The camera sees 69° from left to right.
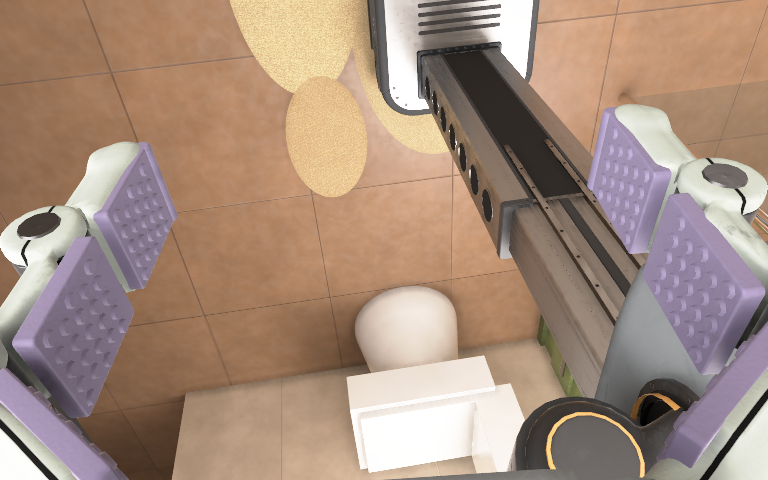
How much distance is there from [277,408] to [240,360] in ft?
0.851

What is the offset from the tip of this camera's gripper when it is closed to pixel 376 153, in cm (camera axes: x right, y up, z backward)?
(-2.4, 27.1, -173.2)

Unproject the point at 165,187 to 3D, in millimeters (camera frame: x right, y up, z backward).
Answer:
(-54, 13, -138)

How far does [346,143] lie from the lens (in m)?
1.826

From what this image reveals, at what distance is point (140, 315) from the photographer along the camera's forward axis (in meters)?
2.164

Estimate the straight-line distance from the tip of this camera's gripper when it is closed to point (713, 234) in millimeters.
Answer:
75

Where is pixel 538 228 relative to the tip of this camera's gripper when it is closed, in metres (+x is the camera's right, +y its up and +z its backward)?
(0.236, -0.002, -0.709)

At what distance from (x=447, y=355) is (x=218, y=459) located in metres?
1.003

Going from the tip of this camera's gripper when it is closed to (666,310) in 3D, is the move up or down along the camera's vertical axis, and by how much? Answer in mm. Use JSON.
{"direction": "down", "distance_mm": 33}

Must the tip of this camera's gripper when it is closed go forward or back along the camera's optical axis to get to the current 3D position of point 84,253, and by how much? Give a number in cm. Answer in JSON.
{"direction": "back", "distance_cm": 3.6}

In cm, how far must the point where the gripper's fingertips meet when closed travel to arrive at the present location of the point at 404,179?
182.3

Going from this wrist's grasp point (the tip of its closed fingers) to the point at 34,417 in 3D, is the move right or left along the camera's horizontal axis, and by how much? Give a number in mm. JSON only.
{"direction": "left", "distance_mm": 46}

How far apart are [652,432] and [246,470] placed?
2.084 m

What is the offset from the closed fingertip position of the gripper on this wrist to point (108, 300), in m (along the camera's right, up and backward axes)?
(-0.052, -0.031, 0.030)

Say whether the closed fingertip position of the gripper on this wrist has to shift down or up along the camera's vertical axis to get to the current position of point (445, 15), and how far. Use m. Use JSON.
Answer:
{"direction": "up", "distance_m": 0.534}

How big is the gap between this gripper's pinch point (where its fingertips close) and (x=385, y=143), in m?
1.740

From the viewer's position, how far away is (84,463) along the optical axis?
71 mm

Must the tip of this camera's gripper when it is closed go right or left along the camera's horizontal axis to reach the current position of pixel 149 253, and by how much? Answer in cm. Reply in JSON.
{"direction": "left", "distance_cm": 5.2}

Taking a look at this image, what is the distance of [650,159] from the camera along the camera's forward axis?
11.3 cm

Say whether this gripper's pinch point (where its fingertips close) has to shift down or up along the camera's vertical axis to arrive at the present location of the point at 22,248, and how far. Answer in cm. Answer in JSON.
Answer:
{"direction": "down", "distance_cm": 2.1}
